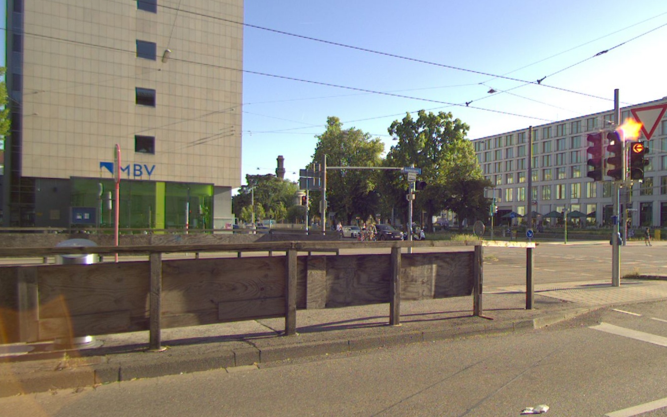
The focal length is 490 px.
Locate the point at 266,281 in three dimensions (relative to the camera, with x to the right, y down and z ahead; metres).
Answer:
(-0.75, 0.80, 5.75)

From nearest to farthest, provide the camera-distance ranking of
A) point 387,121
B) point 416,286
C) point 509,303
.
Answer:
point 416,286
point 509,303
point 387,121

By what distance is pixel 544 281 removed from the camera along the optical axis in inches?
433

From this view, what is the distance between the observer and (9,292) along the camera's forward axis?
15.8 ft

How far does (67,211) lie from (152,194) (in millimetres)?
4683

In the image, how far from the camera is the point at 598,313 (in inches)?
292

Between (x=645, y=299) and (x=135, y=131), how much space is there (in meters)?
35.8

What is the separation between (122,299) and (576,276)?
1102cm

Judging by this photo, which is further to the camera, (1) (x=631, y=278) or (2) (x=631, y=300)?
(1) (x=631, y=278)

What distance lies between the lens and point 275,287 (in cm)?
578

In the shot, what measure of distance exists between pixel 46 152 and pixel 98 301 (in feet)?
114

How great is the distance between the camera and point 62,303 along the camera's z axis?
4968 millimetres

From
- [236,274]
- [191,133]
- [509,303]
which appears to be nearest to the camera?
[236,274]

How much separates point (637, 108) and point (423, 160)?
180ft

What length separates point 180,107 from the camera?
3875 centimetres

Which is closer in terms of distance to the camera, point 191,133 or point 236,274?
point 236,274

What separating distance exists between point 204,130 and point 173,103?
2.79 meters

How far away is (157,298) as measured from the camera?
17.4 ft

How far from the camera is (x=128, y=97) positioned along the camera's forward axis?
1470 inches

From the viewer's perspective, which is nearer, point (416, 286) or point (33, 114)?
point (416, 286)

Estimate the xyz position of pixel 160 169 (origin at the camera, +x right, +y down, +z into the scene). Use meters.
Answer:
(-12.53, -2.75, 38.13)

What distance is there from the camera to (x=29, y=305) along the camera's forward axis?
487cm

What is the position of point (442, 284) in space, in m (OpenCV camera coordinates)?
(1.55, 1.04, 6.83)
